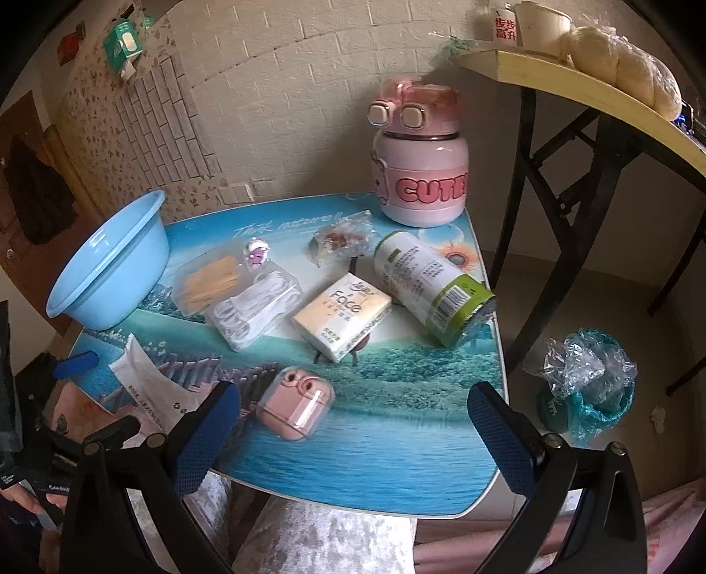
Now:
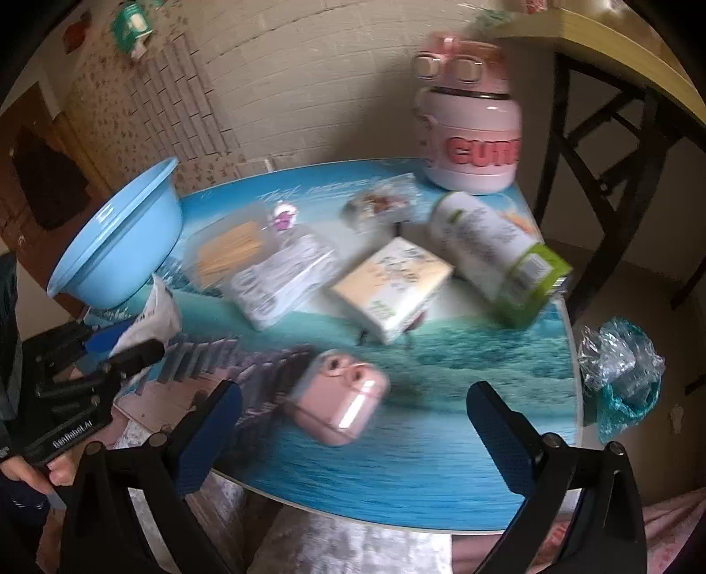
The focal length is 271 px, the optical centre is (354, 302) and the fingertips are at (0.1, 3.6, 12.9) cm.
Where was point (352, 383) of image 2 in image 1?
[305, 392]
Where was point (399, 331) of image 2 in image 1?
[345, 352]
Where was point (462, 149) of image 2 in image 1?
[410, 188]
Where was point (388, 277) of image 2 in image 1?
[337, 308]
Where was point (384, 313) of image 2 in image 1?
[332, 338]
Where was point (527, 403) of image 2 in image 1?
[455, 410]
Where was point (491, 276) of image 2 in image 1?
[422, 305]
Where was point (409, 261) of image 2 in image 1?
[354, 294]
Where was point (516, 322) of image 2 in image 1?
[444, 343]
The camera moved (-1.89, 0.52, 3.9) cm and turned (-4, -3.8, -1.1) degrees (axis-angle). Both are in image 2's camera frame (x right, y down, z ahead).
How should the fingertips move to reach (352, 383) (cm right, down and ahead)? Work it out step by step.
Same point in image 1: (305, 392)
Lens distortion: too large to triangulate
Depth by eye ≈ 11.8 cm
Right of the camera = (x - centre x) × depth / focal length = (352 - 354) × 11.8 / 271 = -0.1 cm
Down from the camera = (y - centre y) × depth / focal length = (383 - 302) × 11.8 / 271 = 3.5 cm
From the fingertips = (right, down, depth) - fingertips = (-0.1, 3.5, 11.8) - (0.1, 3.6, 12.9) = (-0.2, -0.1, -1.1) cm
Between the fingers? yes
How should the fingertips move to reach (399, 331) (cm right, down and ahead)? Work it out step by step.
Same point in image 1: (345, 352)
Lens distortion: small
Corrected for the turn = (345, 352) rotated by (4, 3.8, 1.1) degrees = (362, 333)
Parallax in x = 362 - 399 = -37 px
Pixels from centre = 362 - 354 = 8 px
Depth = (focal length × move right - pixels from centre × move ahead) / parallax = (271 × (-1.89) - 8 × 3.9) / (-37) = (-512.19 - 31.2) / (-37) = -543.39 / (-37) = 14.7 cm
Right of the camera = (x - centre x) × depth / focal length = (399 - 354) × 14.7 / 271 = 2.4 cm
Down from the camera = (y - centre y) × depth / focal length = (331 - 302) × 14.7 / 271 = 1.6 cm
From the fingertips = (right, down, depth) - fingertips = (2.4, 1.6, 14.7) - (0.1, 3.6, 12.9) = (2.3, -2.0, 1.8) cm
Between the fingers? no
